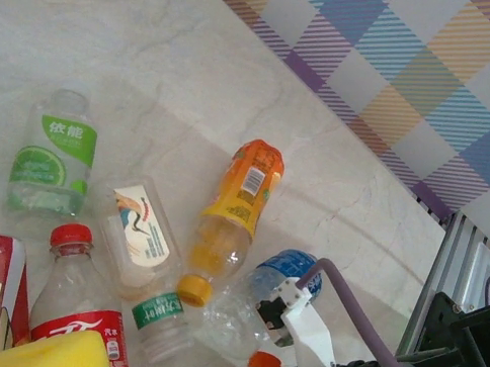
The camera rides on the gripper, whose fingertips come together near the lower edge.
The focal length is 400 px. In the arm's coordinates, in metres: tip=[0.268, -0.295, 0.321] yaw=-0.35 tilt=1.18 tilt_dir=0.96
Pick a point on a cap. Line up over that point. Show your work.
Cap: pixel (193, 288)
Going straight down, the gripper lands: below the picture
Error right in the picture ~ 0.038 m
Error up in the picture ~ 0.128 m
Picture right, in the arm's axes = (cos(yaw), sin(yaw)) = (cos(-0.35), sin(-0.35)) = (0.939, -0.343)
Picture up, in the arm's axes = (-sin(yaw), cos(yaw)) = (0.343, 0.939)
Move = error right * picture right + error up * picture up = 0.038 * (0.939, -0.343) + 0.128 * (0.343, 0.939) = (0.080, 0.107) m
Target = tip + move = (0.268, -0.295) + (0.080, 0.107) = (0.348, -0.188) m
Length of the move = sqrt(0.080**2 + 0.107**2) = 0.134 m
Lined up already (within 0.02 m)? 0.134 >= 0.02, so no
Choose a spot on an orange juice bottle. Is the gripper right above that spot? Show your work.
Orange juice bottle: pixel (225, 231)
Going straight down, the gripper lands: below the picture
Error right in the picture ~ 0.059 m
Error up in the picture ~ 0.192 m
Picture right, in the arm's axes = (cos(yaw), sin(yaw)) = (cos(-0.35), sin(-0.35)) = (0.939, -0.343)
Picture up, in the arm's axes = (-sin(yaw), cos(yaw)) = (0.343, 0.939)
Move = error right * picture right + error up * picture up = 0.059 * (0.939, -0.343) + 0.192 * (0.343, 0.939) = (0.121, 0.160) m
Target = tip + move = (0.268, -0.295) + (0.121, 0.160) = (0.389, -0.135) m
Length of the move = sqrt(0.121**2 + 0.160**2) = 0.201 m
Lined up (within 0.02 m)? 0.201 >= 0.02, so no
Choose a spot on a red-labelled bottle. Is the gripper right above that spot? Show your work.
Red-labelled bottle: pixel (75, 301)
Going straight down, the gripper lands: below the picture
Error right in the picture ~ -0.050 m
Error up in the picture ~ 0.093 m
Picture right, in the arm's axes = (cos(yaw), sin(yaw)) = (cos(-0.35), sin(-0.35)) = (0.939, -0.343)
Picture up, in the arm's axes = (-sin(yaw), cos(yaw)) = (0.343, 0.939)
Move = error right * picture right + error up * picture up = -0.050 * (0.939, -0.343) + 0.093 * (0.343, 0.939) = (-0.015, 0.104) m
Target = tip + move = (0.268, -0.295) + (-0.015, 0.104) = (0.253, -0.191) m
Length of the move = sqrt((-0.015)**2 + 0.104**2) = 0.105 m
Lined up (within 0.02 m)? 0.105 >= 0.02, so no
